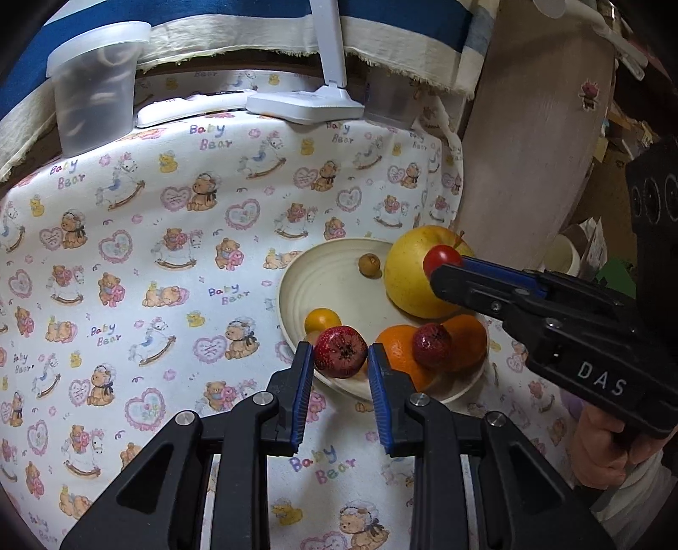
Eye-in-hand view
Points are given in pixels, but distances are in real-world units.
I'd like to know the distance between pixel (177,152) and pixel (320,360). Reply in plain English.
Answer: approx 19 cm
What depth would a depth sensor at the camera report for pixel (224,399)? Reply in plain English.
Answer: About 16 cm.
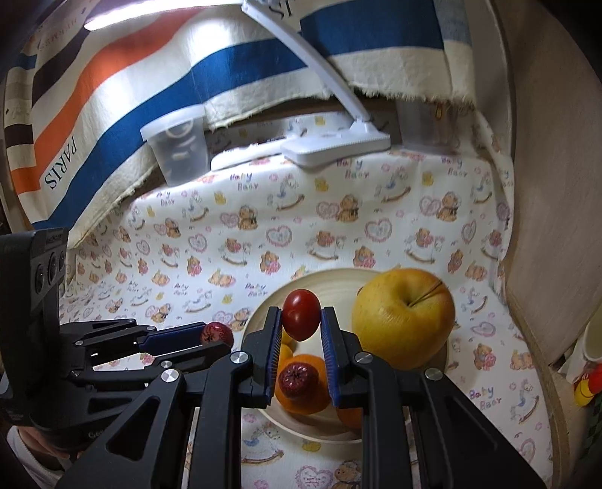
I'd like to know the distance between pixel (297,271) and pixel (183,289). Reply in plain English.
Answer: approx 18 cm
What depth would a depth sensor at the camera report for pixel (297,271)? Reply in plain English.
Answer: About 32 cm.
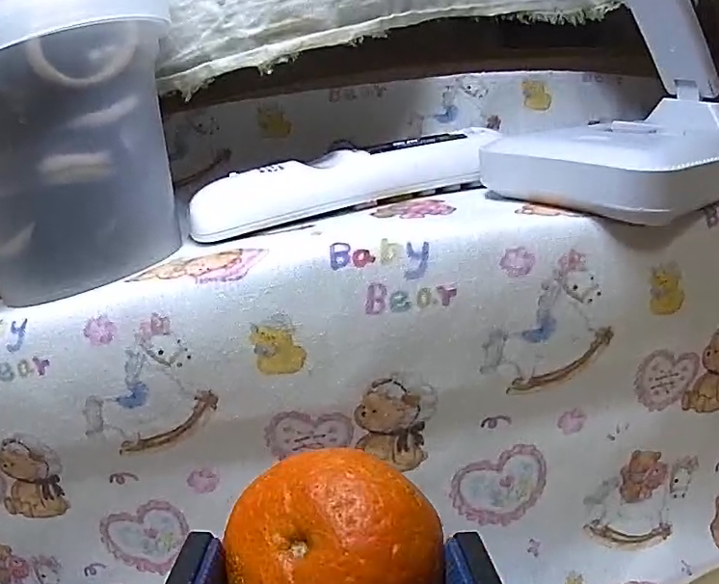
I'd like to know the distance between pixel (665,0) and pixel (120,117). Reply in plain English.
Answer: approx 21 cm
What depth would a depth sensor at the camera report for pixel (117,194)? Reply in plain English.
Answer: About 19 cm.
